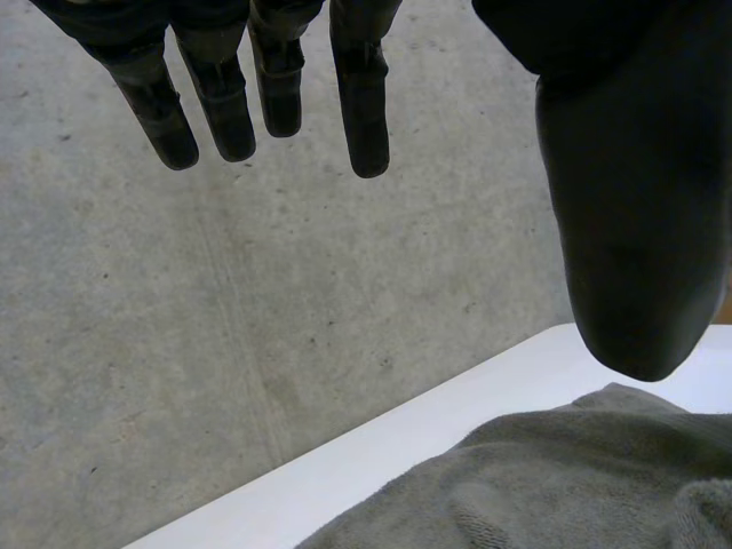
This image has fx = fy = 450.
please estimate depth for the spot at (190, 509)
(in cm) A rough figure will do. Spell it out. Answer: fifty-seven centimetres
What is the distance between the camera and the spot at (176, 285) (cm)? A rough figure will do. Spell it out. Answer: fifty-eight centimetres
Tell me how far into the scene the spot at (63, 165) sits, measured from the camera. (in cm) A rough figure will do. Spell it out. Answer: fifty-three centimetres
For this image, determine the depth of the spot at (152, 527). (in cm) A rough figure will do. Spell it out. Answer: fifty-five centimetres
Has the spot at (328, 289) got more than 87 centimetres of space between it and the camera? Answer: no
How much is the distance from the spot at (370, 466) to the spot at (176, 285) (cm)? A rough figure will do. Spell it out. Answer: thirty-four centimetres
